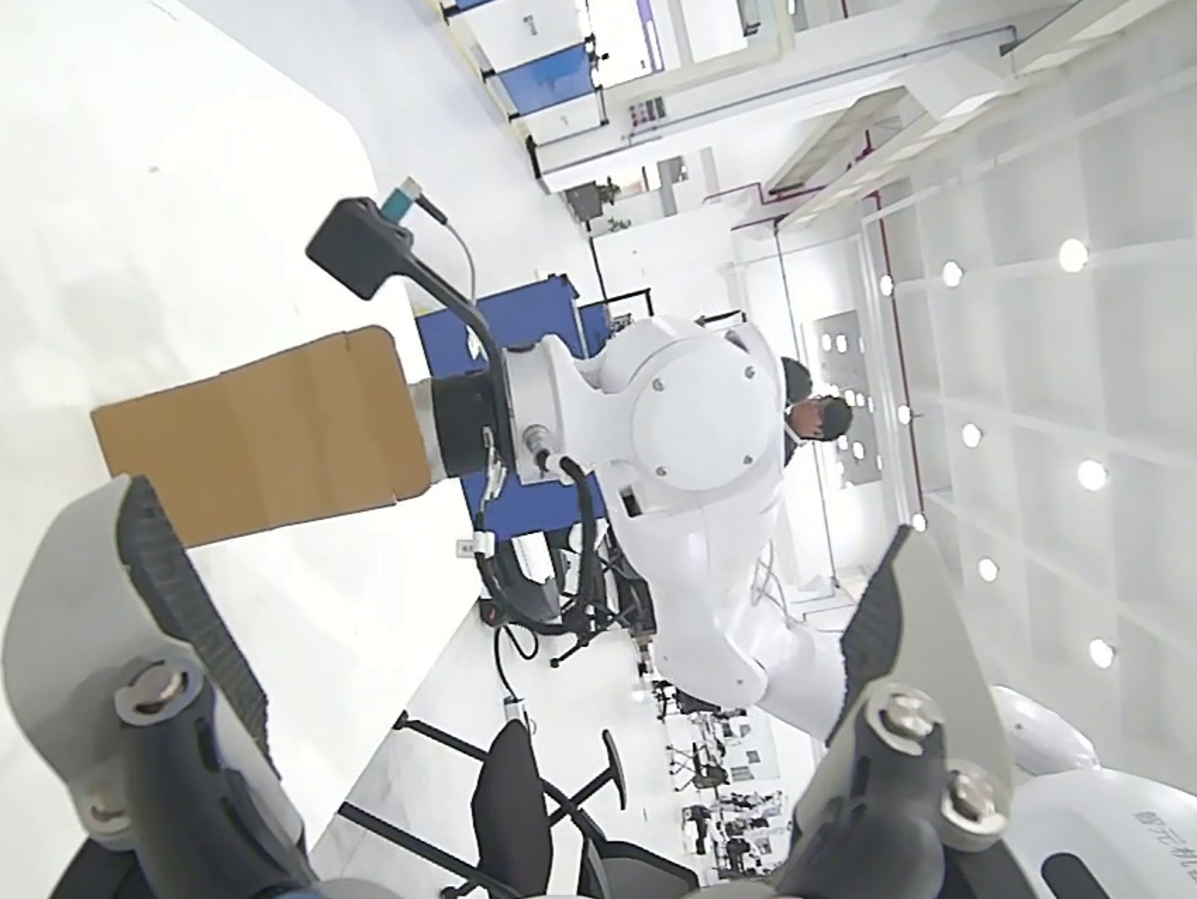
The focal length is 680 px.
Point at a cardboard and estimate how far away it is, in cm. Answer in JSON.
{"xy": [309, 431], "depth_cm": 30.1}
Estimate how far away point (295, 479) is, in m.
0.311
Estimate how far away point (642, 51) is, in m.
5.421
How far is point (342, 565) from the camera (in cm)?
55.9
